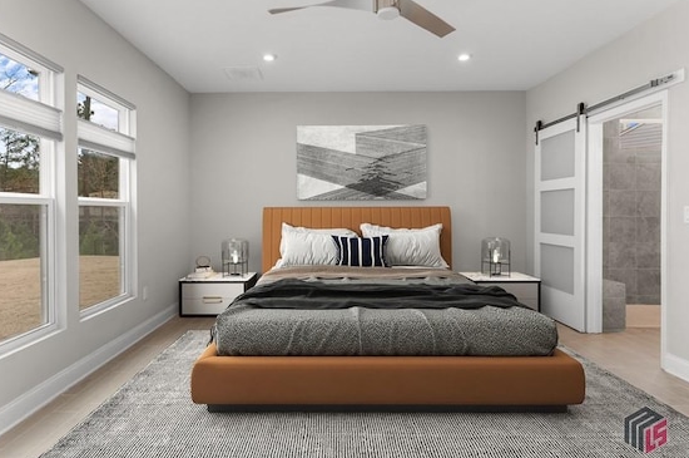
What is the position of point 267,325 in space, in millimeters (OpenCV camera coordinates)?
(-429, 533, 2672)

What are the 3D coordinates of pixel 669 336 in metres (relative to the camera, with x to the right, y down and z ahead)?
(2.24, 0.74, 3.45)

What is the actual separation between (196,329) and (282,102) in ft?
8.77

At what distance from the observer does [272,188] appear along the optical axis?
554cm

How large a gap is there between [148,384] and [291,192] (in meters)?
2.91

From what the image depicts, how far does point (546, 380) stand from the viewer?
2.60 meters

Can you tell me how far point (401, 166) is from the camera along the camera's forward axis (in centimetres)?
549

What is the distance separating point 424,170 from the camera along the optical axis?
5510 millimetres

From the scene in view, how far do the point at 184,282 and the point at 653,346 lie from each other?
4319 millimetres

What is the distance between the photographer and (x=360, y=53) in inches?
165

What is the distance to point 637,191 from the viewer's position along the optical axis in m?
5.78

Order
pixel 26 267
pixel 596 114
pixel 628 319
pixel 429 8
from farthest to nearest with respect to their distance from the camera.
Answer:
pixel 628 319 → pixel 596 114 → pixel 429 8 → pixel 26 267

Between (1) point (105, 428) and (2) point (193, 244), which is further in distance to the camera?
(2) point (193, 244)

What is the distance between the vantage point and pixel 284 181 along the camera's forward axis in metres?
5.53

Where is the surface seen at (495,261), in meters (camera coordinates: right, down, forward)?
(1.61, 0.34, 5.24)

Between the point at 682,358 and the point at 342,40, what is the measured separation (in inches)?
131

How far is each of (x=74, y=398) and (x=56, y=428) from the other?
1.36ft

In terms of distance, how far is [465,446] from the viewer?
2311 mm

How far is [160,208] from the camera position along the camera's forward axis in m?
4.68

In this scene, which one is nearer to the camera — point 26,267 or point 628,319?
point 26,267

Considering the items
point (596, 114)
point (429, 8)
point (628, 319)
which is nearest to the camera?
point (429, 8)

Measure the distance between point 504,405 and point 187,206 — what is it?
13.3 ft

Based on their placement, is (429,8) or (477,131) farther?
(477,131)
